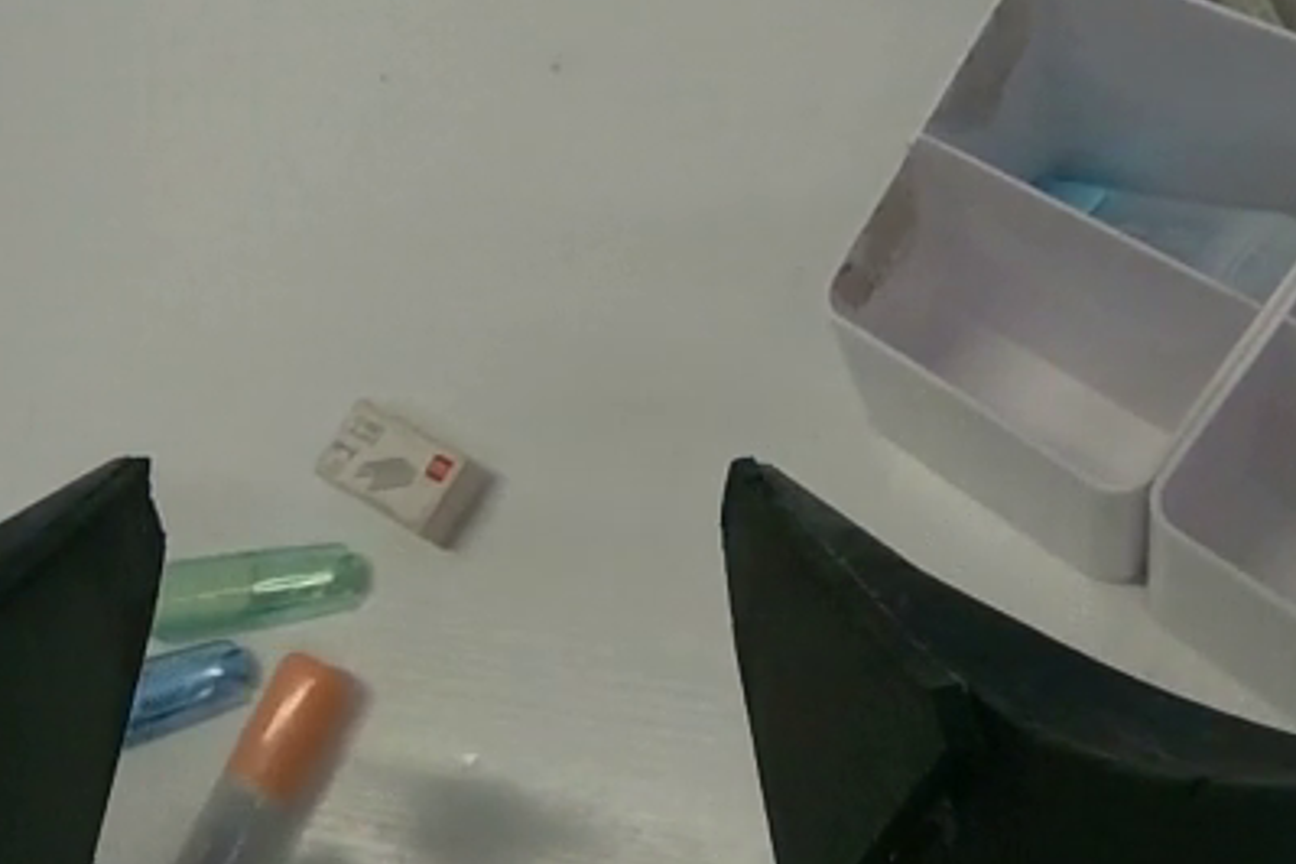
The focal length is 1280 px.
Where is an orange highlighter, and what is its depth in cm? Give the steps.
Position in the image: (297, 735)
Endpoints: (220, 779), (304, 823)
Size in pixels = sqrt((304 - 220)^2 + (823 - 779)^2) = 95 px
Actual size: about 3.1 cm
Depth = focal length * actual size / size in pixels = 1280 * 3.1 / 95 = 41.8 cm
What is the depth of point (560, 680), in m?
0.390
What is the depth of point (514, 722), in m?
0.389
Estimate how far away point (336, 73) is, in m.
0.562
